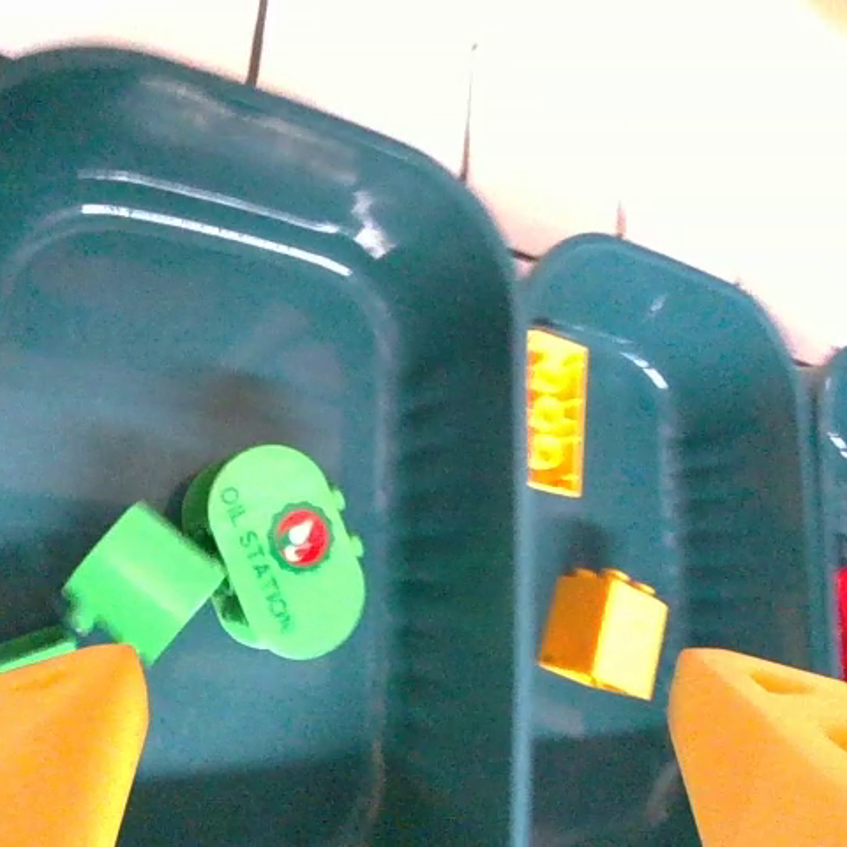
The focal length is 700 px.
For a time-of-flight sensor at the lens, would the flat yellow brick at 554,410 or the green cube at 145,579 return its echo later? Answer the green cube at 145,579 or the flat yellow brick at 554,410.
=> The flat yellow brick.
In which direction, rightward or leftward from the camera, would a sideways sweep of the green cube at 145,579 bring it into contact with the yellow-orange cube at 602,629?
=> Rightward.
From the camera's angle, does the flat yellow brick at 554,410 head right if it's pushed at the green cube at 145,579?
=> No.
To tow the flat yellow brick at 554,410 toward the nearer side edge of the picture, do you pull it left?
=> No.
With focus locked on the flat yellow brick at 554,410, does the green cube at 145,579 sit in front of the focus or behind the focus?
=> In front of the focus.
